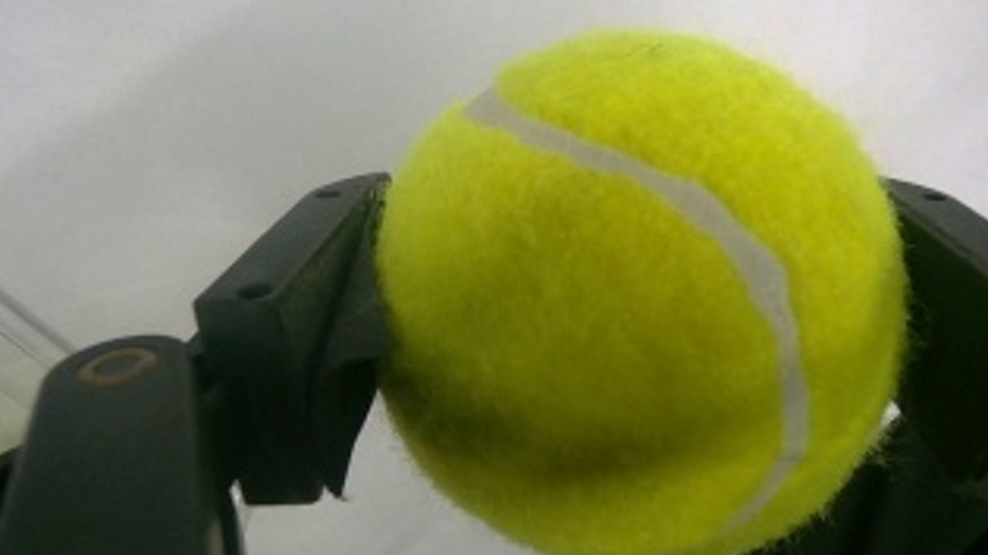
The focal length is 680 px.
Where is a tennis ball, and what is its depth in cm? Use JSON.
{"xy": [641, 261], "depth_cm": 7.4}
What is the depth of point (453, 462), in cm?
8.4
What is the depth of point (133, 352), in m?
0.07
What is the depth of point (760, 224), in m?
0.07
